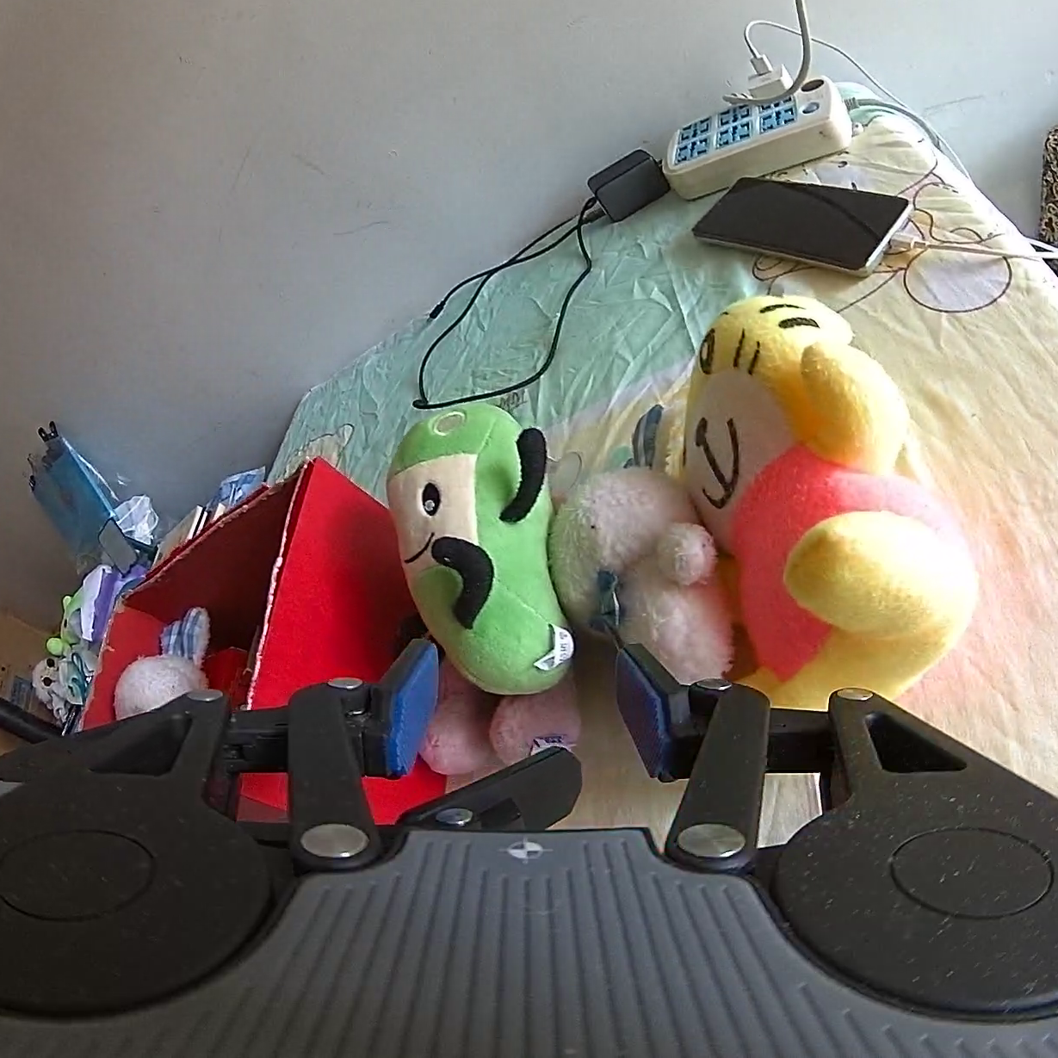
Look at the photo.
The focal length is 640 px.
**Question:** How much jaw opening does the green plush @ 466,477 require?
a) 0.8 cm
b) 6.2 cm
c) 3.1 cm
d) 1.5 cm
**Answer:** b)

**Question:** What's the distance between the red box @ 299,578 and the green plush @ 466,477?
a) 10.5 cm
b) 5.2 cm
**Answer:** a)

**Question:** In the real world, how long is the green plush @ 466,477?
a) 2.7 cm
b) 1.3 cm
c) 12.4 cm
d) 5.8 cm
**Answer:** c)

